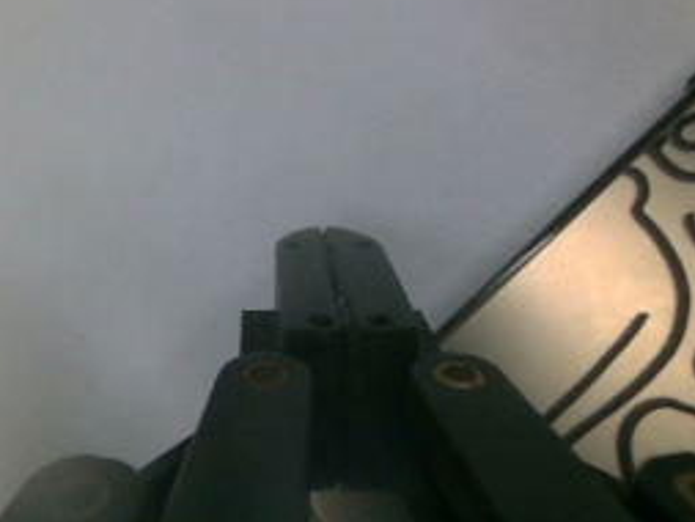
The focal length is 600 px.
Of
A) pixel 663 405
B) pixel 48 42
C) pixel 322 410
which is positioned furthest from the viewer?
pixel 48 42

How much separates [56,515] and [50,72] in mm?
106

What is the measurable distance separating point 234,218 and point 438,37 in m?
0.052

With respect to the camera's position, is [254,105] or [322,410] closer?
[322,410]

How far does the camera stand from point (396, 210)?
11.3cm

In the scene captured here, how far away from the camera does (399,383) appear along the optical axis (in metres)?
0.073

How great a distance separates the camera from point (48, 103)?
12.3 centimetres

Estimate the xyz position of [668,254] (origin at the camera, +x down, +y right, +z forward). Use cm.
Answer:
(-0.1, 5.4, 10.8)

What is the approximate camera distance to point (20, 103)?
0.406 feet

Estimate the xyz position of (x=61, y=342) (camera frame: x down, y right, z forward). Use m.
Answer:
(0.017, -0.059, 0.117)

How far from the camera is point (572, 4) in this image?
4.50 inches

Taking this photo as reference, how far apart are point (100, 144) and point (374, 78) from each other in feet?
0.193

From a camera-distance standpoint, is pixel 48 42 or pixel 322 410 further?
pixel 48 42

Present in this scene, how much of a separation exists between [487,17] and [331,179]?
4.3 cm

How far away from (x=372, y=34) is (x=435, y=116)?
2.1cm

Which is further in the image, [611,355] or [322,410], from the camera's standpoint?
[611,355]

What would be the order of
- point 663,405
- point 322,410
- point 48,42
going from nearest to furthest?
point 322,410
point 663,405
point 48,42

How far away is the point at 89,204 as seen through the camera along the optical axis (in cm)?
12.0

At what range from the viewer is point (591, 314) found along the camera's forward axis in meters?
0.108

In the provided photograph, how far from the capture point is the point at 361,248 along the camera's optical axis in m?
0.094

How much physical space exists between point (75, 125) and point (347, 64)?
5.9cm

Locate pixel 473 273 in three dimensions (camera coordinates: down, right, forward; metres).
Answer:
(0.002, 0.022, 0.111)

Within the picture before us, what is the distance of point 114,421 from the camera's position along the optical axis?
11.4 centimetres
